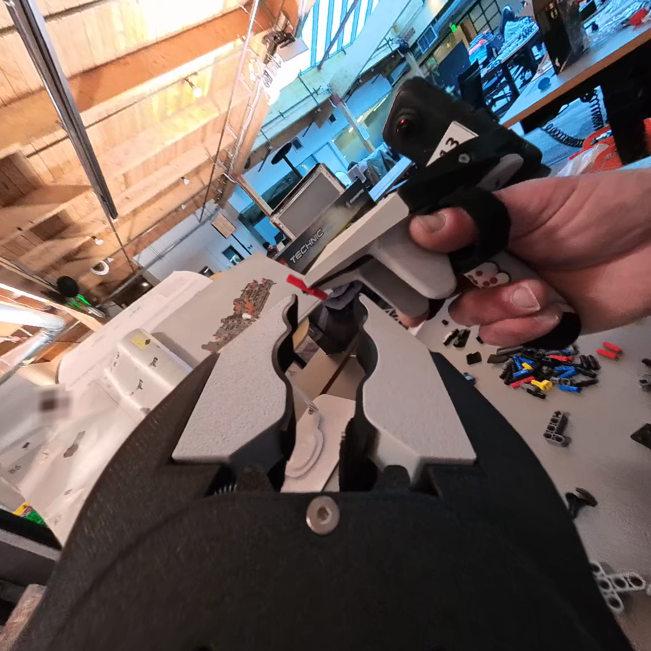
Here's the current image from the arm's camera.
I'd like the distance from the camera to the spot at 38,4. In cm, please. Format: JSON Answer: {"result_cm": 206.8}
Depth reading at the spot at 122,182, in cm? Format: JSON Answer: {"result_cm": 459.3}
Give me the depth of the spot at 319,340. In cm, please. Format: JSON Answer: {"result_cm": 66.0}
